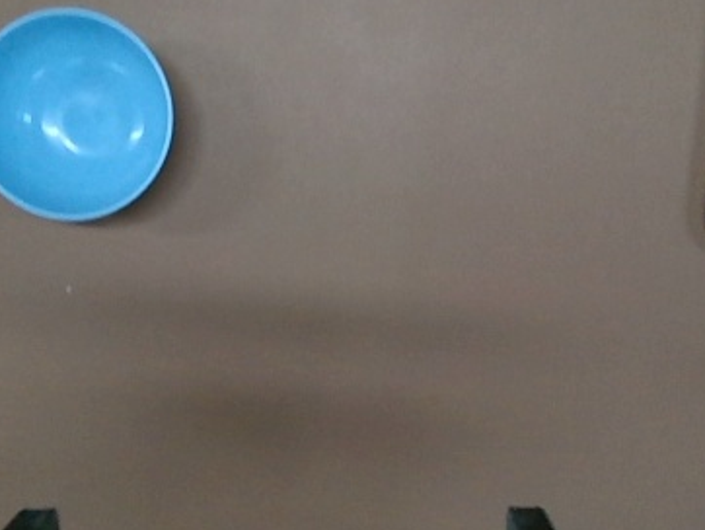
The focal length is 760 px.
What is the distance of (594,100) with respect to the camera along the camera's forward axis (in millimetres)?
538

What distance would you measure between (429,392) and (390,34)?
0.26m

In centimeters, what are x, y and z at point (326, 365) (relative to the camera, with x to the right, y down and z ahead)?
(-2.0, 7.3, 55.8)

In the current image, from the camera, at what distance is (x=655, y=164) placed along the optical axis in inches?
21.51

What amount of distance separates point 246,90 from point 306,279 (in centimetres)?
14.2

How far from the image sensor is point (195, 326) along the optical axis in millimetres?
551

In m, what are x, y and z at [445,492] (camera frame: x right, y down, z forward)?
(0.069, 0.170, 0.574)

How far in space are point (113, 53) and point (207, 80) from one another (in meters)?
0.07

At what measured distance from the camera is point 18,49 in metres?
0.48

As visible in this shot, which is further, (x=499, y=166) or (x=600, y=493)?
(x=600, y=493)

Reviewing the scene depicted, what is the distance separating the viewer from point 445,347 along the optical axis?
559mm

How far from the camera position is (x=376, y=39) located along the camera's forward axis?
52.7 cm

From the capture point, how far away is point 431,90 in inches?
20.99

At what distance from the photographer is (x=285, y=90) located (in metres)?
0.53

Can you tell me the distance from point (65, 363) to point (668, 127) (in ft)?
1.54

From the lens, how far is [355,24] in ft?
1.72

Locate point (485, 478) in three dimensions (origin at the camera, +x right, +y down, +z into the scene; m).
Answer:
(0.100, 0.160, 0.574)

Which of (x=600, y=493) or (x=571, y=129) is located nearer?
(x=571, y=129)

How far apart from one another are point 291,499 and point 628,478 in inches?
10.02

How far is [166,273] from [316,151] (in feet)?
0.46
